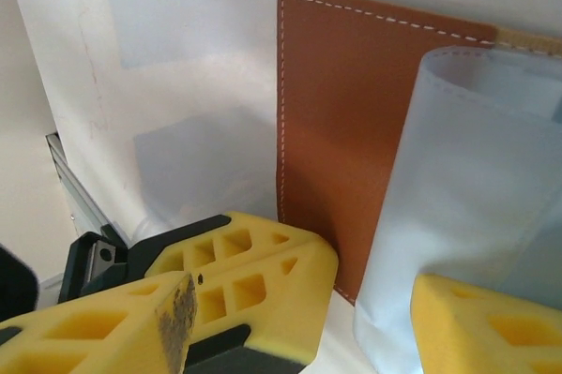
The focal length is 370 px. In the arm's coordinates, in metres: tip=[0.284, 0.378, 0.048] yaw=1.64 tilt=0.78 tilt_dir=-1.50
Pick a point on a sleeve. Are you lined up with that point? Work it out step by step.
Sleeve: at (469, 213)
Where the gripper would land if it went straight down: (373, 234)
Gap right in the image ~ 0.029 m
Gap up in the image ~ 0.029 m
Image right, in the arm's axes = (cos(yaw), sin(yaw)) = (cos(1.64), sin(1.64)) = (-0.069, 0.998)
Image up, in the arm's axes = (-sin(yaw), cos(yaw)) = (-0.998, -0.069)
Move = gap right * image right + gap up * image up = 0.029 * (-0.069, 0.998) + 0.029 * (-0.998, -0.069) = (-0.031, 0.027) m
Target = tip + move = (0.284, 0.378) + (-0.031, 0.027) = (0.253, 0.405) m
Length of the move = sqrt((-0.031)**2 + 0.027**2) = 0.041 m
Lined up (within 0.02 m)? 0.041 >= 0.02, so no
